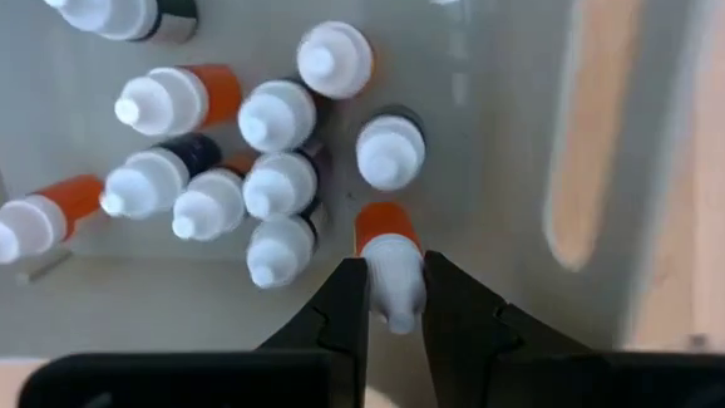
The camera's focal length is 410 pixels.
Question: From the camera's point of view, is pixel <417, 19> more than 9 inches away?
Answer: no

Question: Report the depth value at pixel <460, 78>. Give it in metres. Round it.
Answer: Around 0.13 metres.

